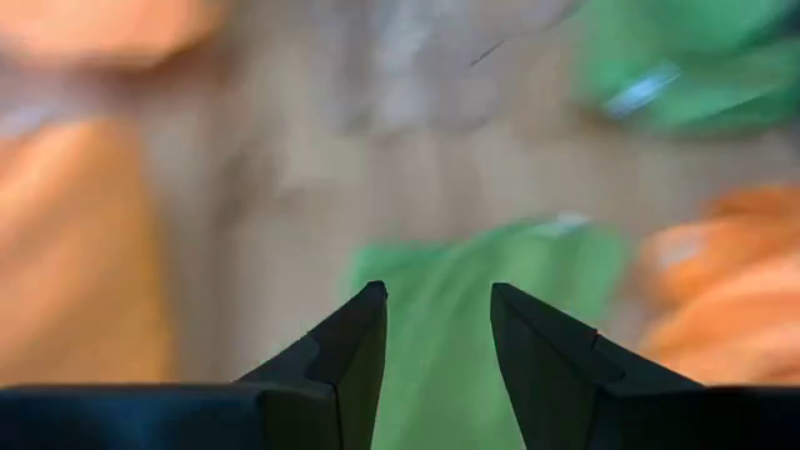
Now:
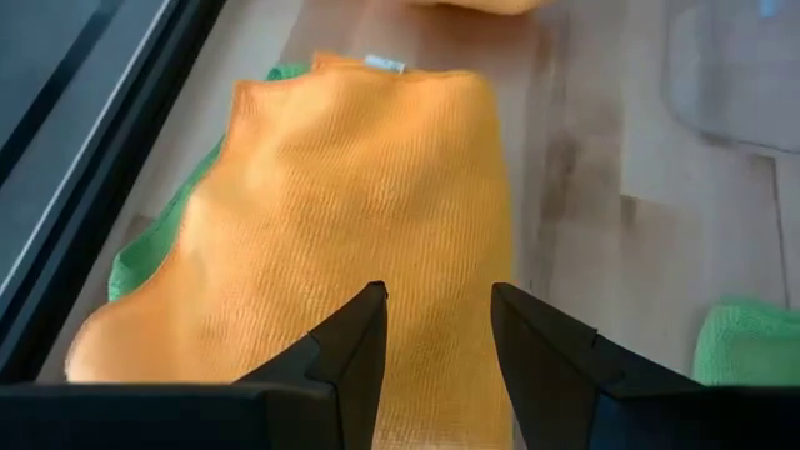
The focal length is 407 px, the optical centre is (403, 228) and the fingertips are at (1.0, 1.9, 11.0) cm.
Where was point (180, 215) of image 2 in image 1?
out of view
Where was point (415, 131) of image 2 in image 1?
[27, 186]
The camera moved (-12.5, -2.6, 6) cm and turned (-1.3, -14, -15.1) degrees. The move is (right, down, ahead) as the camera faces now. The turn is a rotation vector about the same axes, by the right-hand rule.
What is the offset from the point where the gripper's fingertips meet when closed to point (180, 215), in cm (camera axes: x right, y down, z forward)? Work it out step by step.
Match in image 1: out of view, so can't triangulate
Depth by eye ≈ 21.6 cm
Right of the camera = (x - centre x) × depth / focal length = (180 - 403) × 21.6 / 407 = -11.8 cm
Down from the camera = (y - centre y) × depth / focal length = (215 - 228) × 21.6 / 407 = -0.7 cm
Offset = (right, down, depth) - fingertips = (-11.8, -0.7, 21.6) - (1.0, 1.9, 11.0) = (-12.8, -2.6, 10.6) cm
Between the fingers? no
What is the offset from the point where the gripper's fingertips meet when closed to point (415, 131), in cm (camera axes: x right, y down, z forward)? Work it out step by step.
Match in image 1: (27, 186)
Lens distortion: small
Without the rotation = (27, 186) rotated by (1.3, 14, 15.1) degrees = (198, 114)
Parallax in x = 198 - 415 = -217 px
Pixels from centre = 198 - 403 = -205 px
Depth = (focal length × move right - pixels from centre × move ahead) / parallax = (407 × (-12.5) - (-205) × 6) / (-217) = (-5087.5 - (-1230)) / (-217) = -3857.5 / (-217) = 17.8 cm
Right of the camera = (x - centre x) × depth / focal length = (415 - 403) × 17.8 / 407 = 0.5 cm
Down from the camera = (y - centre y) × depth / focal length = (131 - 228) × 17.8 / 407 = -4.2 cm
Offset = (right, down, depth) - fingertips = (0.5, -4.2, 17.8) - (1.0, 1.9, 11.0) = (-0.5, -6.1, 6.8) cm
Between the fingers? no
